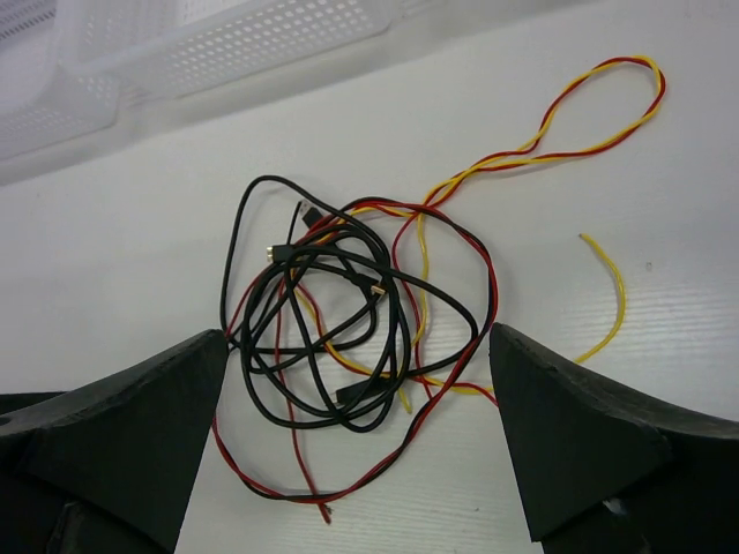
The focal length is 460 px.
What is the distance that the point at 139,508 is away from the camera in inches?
3.70

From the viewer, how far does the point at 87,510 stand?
7.8 centimetres

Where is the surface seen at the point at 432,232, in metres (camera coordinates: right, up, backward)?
(0.049, 0.039, -0.369)

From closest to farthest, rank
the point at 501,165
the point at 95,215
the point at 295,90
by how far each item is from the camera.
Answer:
the point at 501,165, the point at 295,90, the point at 95,215

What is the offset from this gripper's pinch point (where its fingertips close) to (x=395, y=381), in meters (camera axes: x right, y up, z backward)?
(0.023, -0.056, -0.192)

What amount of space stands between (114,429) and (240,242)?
36.7cm

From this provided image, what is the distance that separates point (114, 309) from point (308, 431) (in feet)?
0.865

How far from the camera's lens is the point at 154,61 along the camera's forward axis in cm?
41.1

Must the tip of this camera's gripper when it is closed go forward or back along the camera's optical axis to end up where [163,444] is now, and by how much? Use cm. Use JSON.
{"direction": "back", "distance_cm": 4.4}

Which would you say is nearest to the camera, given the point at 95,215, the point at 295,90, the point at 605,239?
the point at 605,239

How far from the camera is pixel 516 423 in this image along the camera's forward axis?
0.123 meters

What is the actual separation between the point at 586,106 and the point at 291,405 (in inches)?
13.11

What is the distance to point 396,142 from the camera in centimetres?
40.1

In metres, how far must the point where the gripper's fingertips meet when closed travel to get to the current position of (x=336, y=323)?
0.235

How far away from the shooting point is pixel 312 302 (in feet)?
1.291

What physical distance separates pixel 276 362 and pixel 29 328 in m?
0.342

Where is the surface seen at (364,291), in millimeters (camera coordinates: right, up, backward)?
(-6, -9, -373)

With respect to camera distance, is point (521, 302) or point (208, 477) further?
point (208, 477)

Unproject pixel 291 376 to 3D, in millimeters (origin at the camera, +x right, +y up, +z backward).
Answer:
(-68, -82, -386)

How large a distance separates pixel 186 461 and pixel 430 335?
0.251 m

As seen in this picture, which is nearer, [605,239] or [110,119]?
[605,239]

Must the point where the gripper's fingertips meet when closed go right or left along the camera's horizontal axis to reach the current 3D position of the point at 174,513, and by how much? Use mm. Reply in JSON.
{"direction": "left", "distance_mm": 43}

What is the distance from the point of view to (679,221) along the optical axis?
0.306 m

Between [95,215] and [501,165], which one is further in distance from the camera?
[95,215]

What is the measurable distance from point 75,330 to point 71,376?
0.164 feet

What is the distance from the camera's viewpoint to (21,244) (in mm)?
565

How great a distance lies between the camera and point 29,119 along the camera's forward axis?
0.477 metres
